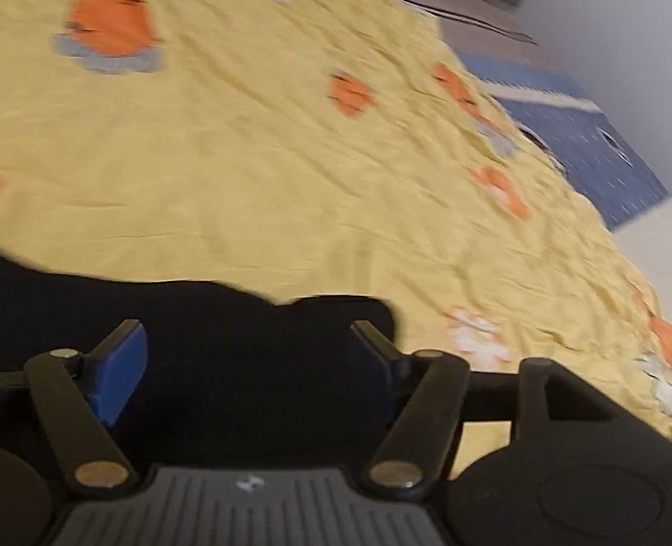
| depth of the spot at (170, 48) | 429 mm |
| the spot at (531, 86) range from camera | 1124 mm |
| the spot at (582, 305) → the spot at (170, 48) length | 499 mm |
